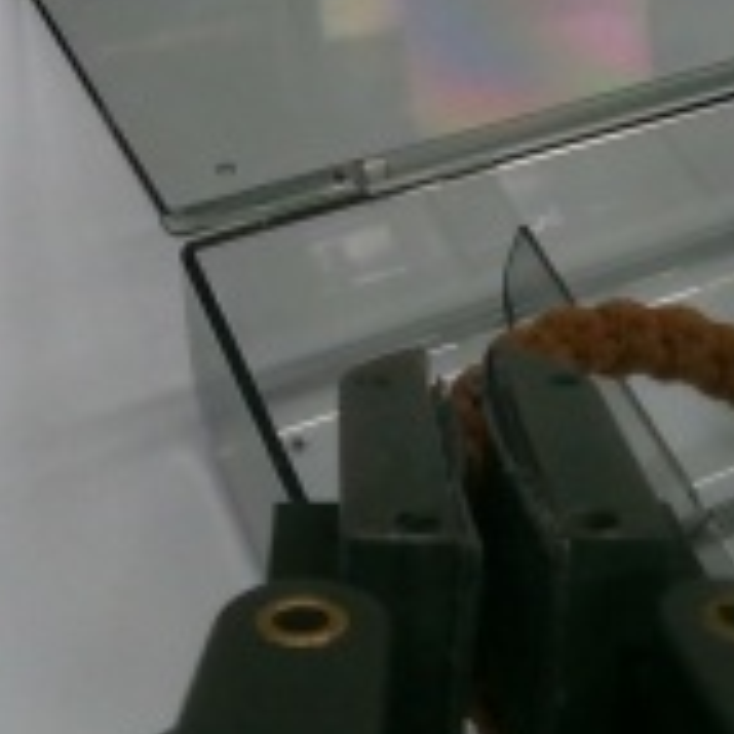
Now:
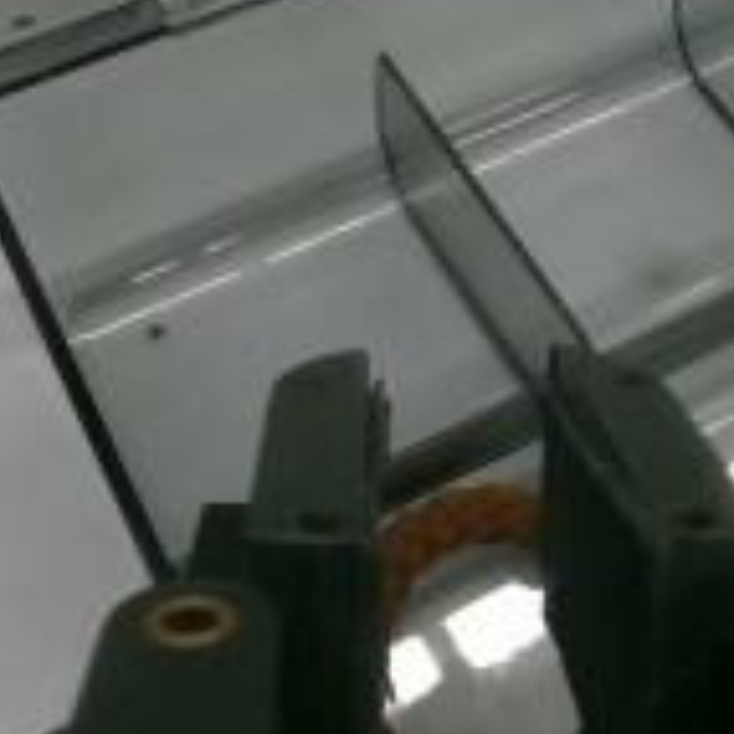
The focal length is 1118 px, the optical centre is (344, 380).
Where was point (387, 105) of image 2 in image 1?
[518, 263]
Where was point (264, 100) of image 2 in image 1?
[417, 252]
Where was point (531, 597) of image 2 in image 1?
hidden
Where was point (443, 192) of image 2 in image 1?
hidden
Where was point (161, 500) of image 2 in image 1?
hidden
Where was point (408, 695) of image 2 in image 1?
out of view
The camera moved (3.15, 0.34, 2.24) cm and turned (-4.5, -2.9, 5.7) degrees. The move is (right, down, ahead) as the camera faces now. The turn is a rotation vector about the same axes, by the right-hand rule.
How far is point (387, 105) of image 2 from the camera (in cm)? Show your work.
Same point in image 1: (518, 263)
Lens distortion: small
Corrected for the turn = (518, 263) rotated by (4.5, 2.9, -5.7) degrees = (562, 152)
Disparity in x = 562 - 387 = 175 px
Pixels from centre = 562 - 344 = 218 px
Depth = (focal length · move right - pixels from centre · move ahead) / disparity = (1118 · 3.15 - 218 · 2.24) / 175 = (3521.7 - 488.32) / 175 = 3033.38 / 175 = 17.3 cm
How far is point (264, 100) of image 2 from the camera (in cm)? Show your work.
Same point in image 1: (417, 252)
Lens distortion: small
Corrected for the turn = (417, 252) rotated by (4.5, 2.9, -5.7) degrees = (458, 152)
Disparity in x = 458 - 264 = 194 px
Pixels from centre = 458 - 344 = 114 px
Depth = (focal length · move right - pixels from centre · move ahead) / disparity = (1118 · 3.15 - 114 · 2.24) / 194 = (3521.7 - 255.36) / 194 = 3266.34 / 194 = 16.8 cm
